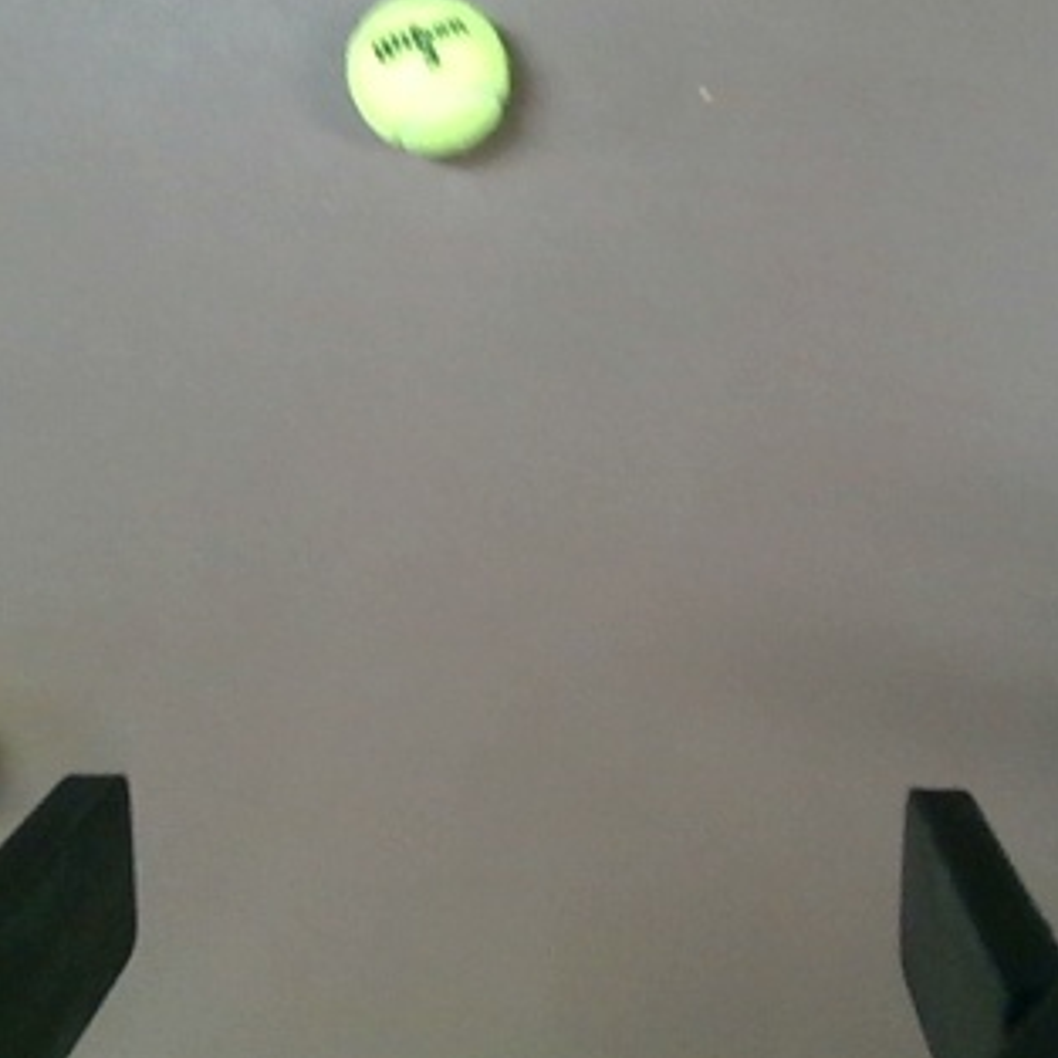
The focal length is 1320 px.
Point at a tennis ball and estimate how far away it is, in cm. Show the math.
Location: (424, 55)
Edge pixels: (368, 13), (487, 133)
Size in the image = √((487 − 368)² + (133 − 13)²) = 169 px
Real size ≈ 7.1 cm
Depth = focal length × real size ÷ size in the image = 1320 × 7.1 ÷ 169 = 55.5 cm
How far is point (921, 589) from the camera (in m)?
0.620
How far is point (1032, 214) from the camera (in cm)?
60.0
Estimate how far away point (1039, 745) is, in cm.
62.4
